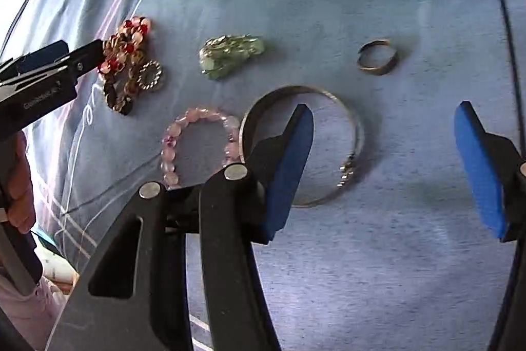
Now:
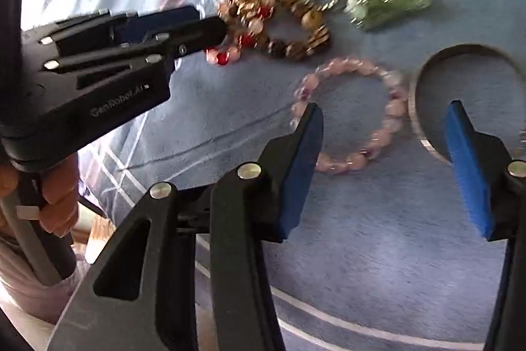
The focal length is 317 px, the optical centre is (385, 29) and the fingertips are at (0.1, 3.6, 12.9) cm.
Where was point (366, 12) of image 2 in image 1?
[213, 63]
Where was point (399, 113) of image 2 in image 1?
[234, 154]
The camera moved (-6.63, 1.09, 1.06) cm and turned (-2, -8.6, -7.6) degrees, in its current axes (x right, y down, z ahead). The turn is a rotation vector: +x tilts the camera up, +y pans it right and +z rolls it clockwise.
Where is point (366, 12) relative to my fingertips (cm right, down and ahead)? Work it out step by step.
Same point in image 1: (213, 63)
Lens distortion: too large to triangulate
Depth by eye ≈ 16.7 cm
Right of the camera = (x - centre x) × depth / focal length = (366 - 385) × 16.7 / 317 = -1.0 cm
Down from the camera = (y - centre y) × depth / focal length = (12 - 29) × 16.7 / 317 = -0.9 cm
From the fingertips = (right, down, depth) - fingertips = (-1.0, -0.9, 16.7) - (0.1, 3.6, 12.9) = (-1.1, -4.5, 3.8) cm
Between the fingers? no
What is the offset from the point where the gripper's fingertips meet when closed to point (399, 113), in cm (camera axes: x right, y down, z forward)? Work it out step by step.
Same point in image 1: (234, 154)
Lens distortion: too large to triangulate
Depth by eye ≈ 13.9 cm
Right of the camera = (x - centre x) × depth / focal length = (399 - 385) × 13.9 / 317 = 0.6 cm
Down from the camera = (y - centre y) × depth / focal length = (113 - 29) × 13.9 / 317 = 3.7 cm
From the fingertips = (right, down, depth) - fingertips = (0.6, 3.7, 13.9) - (0.1, 3.6, 12.9) = (0.5, 0.1, 1.0) cm
Between the fingers? maybe
